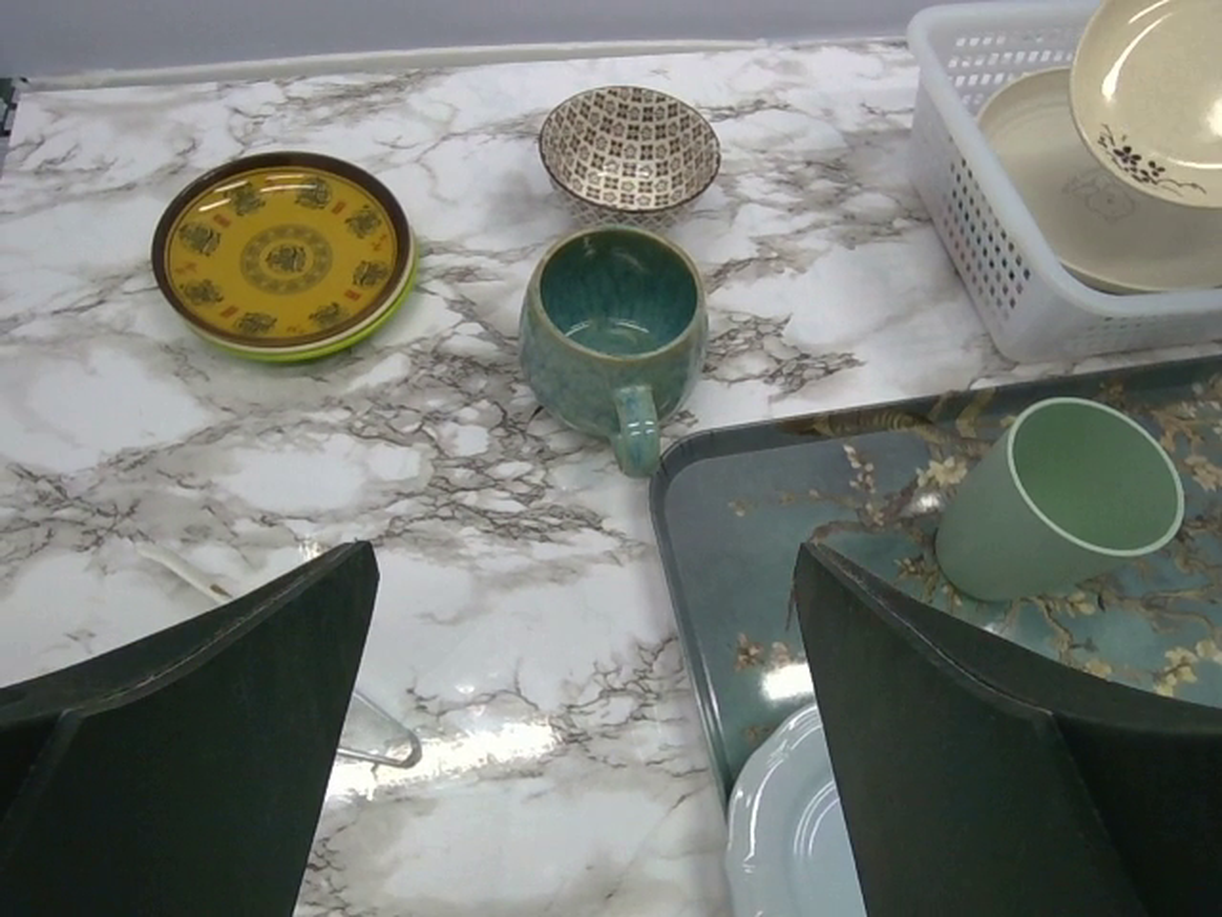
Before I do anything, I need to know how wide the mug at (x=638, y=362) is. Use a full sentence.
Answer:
The mug at (x=638, y=362) has a width of 10.0 centimetres.
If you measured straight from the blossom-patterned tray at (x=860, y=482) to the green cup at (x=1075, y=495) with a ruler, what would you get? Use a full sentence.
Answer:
A string stretched from the blossom-patterned tray at (x=860, y=482) to the green cup at (x=1075, y=495) would measure 11.0 centimetres.
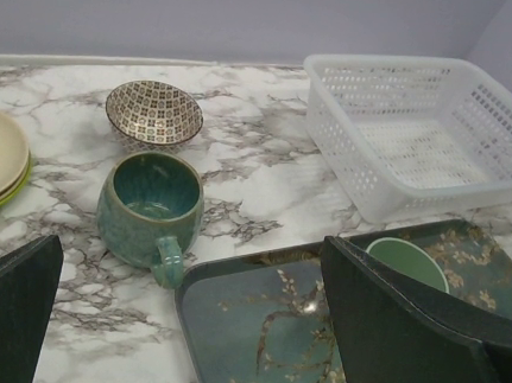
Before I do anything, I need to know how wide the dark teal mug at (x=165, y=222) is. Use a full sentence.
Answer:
The dark teal mug at (x=165, y=222) has a width of 10.0 centimetres.
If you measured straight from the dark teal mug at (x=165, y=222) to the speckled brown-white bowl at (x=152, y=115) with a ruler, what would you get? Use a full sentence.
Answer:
A string stretched from the dark teal mug at (x=165, y=222) to the speckled brown-white bowl at (x=152, y=115) would measure 23.0 centimetres.
